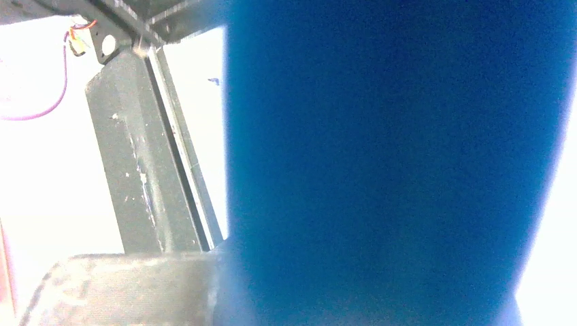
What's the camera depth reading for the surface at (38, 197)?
0.515m
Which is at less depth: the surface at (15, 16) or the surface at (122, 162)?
the surface at (15, 16)
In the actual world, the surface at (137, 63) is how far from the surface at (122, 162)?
0.139m
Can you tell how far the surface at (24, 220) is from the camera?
0.536m
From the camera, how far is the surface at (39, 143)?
0.518m
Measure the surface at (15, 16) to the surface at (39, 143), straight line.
0.415m
